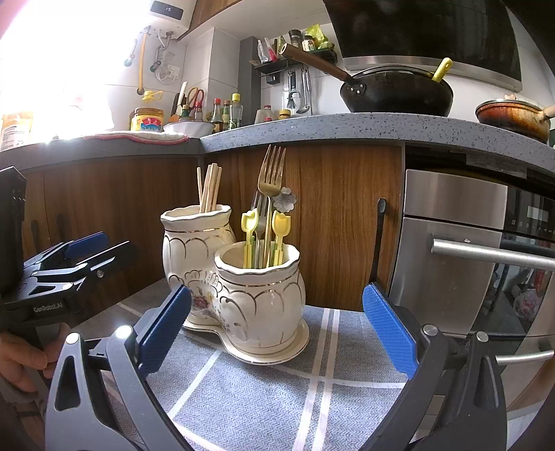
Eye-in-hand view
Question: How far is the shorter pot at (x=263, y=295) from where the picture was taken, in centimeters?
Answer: 17.0 centimeters

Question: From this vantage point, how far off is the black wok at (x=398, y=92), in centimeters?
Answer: 37.5 centimeters

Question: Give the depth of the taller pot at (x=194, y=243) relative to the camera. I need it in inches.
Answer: 8.1 inches

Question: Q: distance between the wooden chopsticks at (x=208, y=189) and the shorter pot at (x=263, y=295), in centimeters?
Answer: 16.0 centimeters

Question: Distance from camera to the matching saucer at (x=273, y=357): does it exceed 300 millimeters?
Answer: no

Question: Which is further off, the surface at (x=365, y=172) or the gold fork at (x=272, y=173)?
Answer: the surface at (x=365, y=172)

